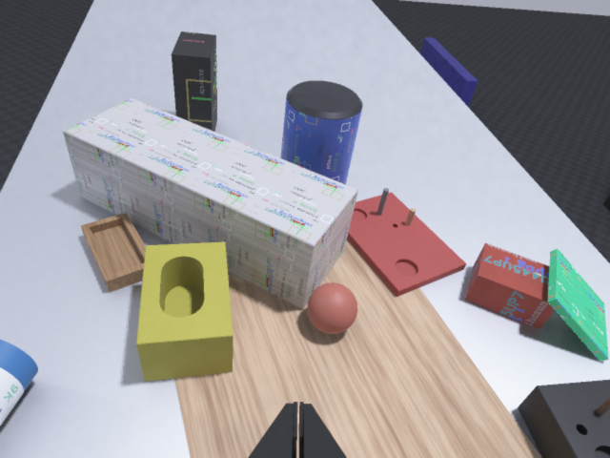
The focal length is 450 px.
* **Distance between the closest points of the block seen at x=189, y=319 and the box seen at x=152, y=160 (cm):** 0.8
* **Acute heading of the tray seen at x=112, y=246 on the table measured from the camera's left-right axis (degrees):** 56
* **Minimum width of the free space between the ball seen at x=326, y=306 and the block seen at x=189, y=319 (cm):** 6.1
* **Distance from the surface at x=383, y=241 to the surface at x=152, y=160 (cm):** 22.4
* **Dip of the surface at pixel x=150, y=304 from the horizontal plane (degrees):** 0
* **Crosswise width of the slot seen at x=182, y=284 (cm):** 3.0
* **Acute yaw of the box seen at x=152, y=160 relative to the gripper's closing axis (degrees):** 28
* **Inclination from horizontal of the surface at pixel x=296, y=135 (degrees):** 90
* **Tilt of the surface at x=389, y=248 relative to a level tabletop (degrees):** 0
